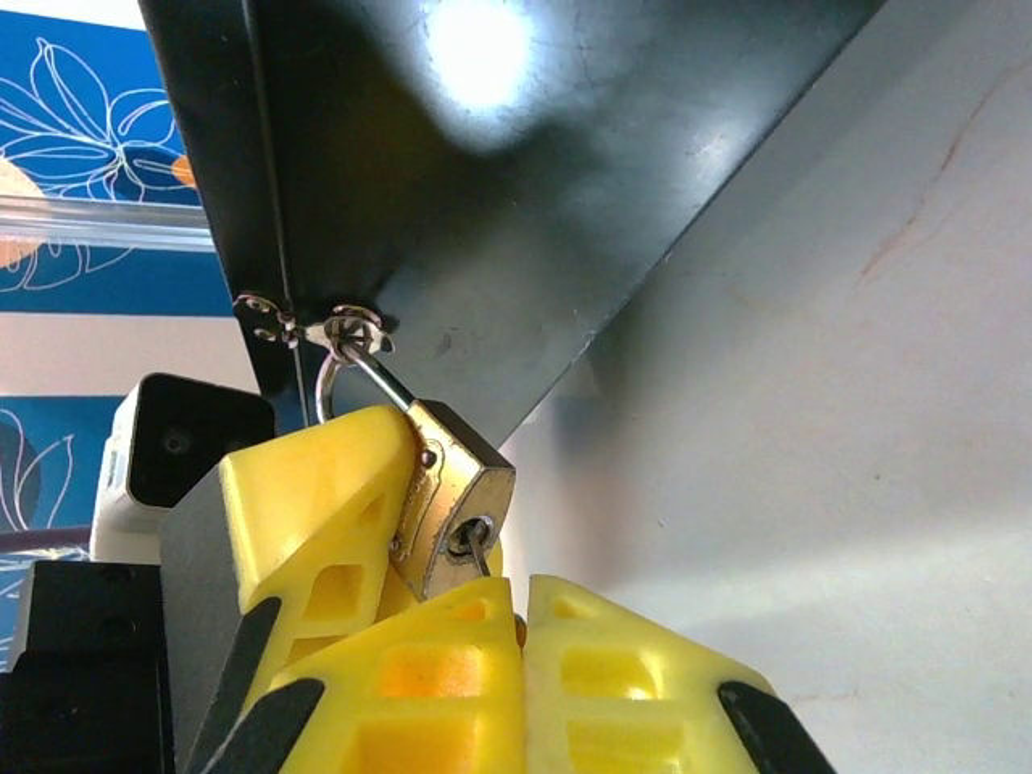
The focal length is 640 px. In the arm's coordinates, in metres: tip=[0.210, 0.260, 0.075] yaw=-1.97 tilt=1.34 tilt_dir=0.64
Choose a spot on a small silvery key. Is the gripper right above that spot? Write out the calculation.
Small silvery key: pixel (479, 550)
Spot straight below the gripper: (885, 584)
Offset right in the image ≈ -0.028 m
Offset up in the image ≈ 0.004 m
Image right, in the arm's axes = (cos(yaw), sin(yaw)) = (cos(-1.97), sin(-1.97)) = (-0.389, -0.921)
Image up, in the arm's axes = (-sin(yaw), cos(yaw)) = (0.921, -0.389)
Move = offset right × image right + offset up × image up = -0.028 × (-0.389, -0.921) + 0.004 × (0.921, -0.389) = (0.015, 0.024) m
New position = tip + move = (0.210, 0.260) + (0.015, 0.024) = (0.225, 0.284) m
Length of the move = √(0.015² + 0.024²) = 0.028 m
Lined up (within 0.02 m)? 0.028 ≥ 0.02, so no
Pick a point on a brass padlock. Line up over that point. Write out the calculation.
Brass padlock: pixel (460, 486)
Spot straight below the gripper: (885, 584)
Offset right in the image ≈ -0.018 m
Offset up in the image ≈ 0.017 m
Image right, in the arm's axes = (cos(yaw), sin(yaw)) = (cos(-1.97), sin(-1.97)) = (-0.389, -0.921)
Image up, in the arm's axes = (-sin(yaw), cos(yaw)) = (0.921, -0.389)
Move = offset right × image right + offset up × image up = -0.018 × (-0.389, -0.921) + 0.017 × (0.921, -0.389) = (0.023, 0.010) m
New position = tip + move = (0.210, 0.260) + (0.023, 0.010) = (0.233, 0.270) m
Length of the move = √(0.023² + 0.010²) = 0.025 m
Lined up already (within 0.02 m)? 0.025 ≥ 0.02, so no
